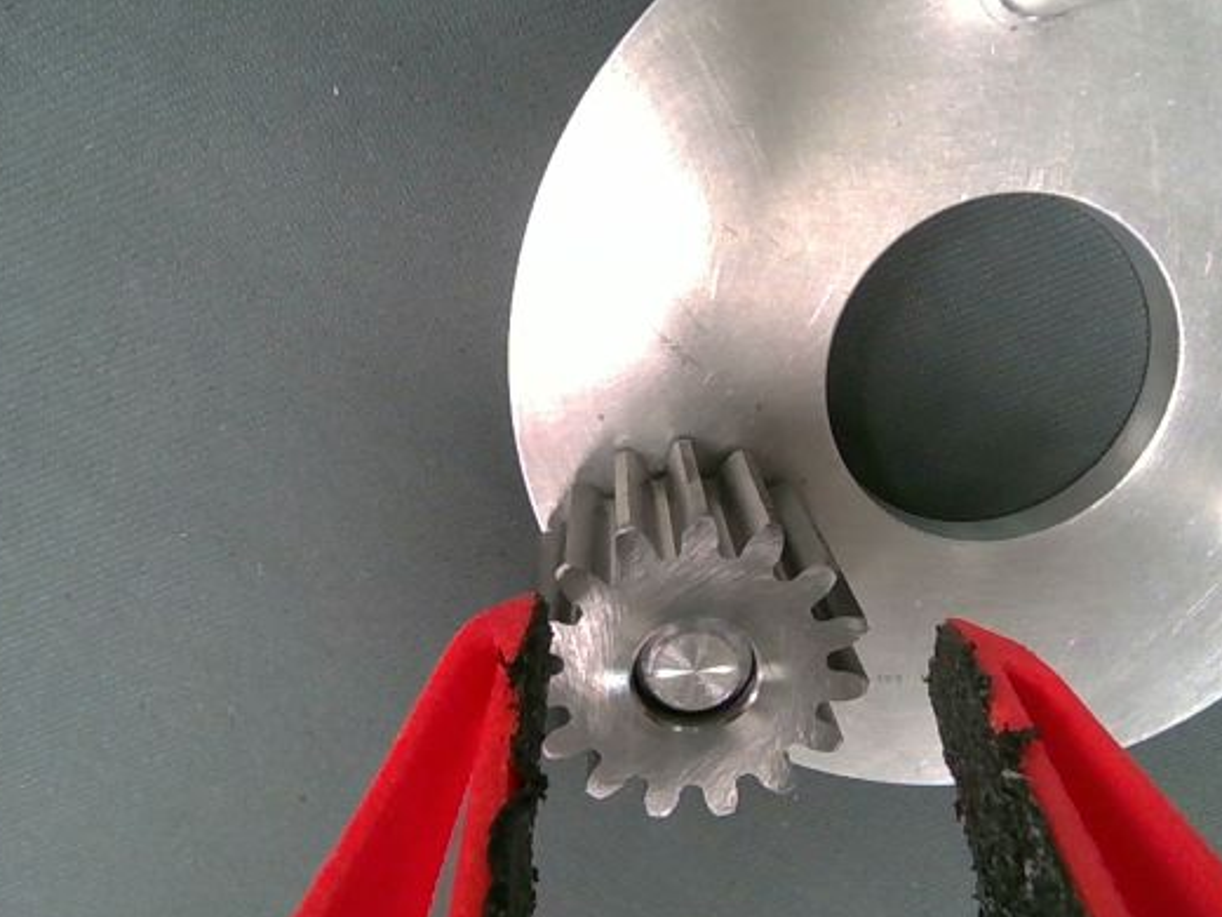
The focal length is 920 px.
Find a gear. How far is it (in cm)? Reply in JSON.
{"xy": [713, 628], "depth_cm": 10.2}
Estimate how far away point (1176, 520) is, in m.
0.134
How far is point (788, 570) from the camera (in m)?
0.102
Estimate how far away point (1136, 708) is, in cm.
14.4
